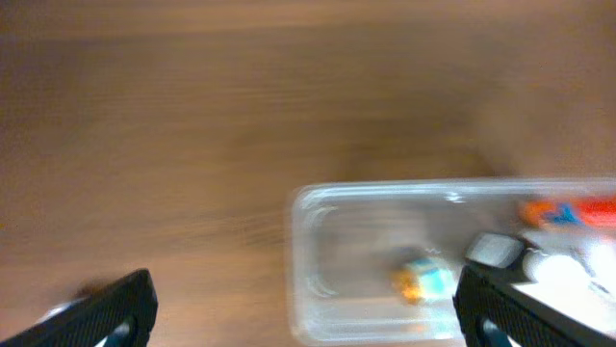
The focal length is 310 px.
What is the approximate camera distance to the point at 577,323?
0.203 ft

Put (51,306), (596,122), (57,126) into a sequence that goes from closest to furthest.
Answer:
(51,306), (57,126), (596,122)

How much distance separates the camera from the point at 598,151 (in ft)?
1.321

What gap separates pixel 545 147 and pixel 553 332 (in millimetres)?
432

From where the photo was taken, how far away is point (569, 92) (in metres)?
0.414

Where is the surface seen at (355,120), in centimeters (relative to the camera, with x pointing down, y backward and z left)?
(-6.8, -39.3, -5.9)

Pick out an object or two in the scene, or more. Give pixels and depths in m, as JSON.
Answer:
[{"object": "container", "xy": [308, 208], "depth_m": 0.371}]

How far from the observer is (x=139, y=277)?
0.287 ft

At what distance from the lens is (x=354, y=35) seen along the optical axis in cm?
41.2

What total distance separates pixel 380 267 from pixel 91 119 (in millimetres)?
389

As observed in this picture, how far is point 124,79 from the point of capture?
386 mm

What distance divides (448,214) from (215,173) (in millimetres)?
285

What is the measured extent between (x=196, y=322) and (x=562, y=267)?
371 millimetres

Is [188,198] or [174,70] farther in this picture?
[174,70]

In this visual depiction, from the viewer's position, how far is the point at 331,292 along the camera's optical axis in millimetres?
357

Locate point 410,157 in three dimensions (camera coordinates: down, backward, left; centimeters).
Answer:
(-2.1, -38.8, -12.6)

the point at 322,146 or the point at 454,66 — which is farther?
the point at 454,66

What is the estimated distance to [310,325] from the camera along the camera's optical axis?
1.150 feet
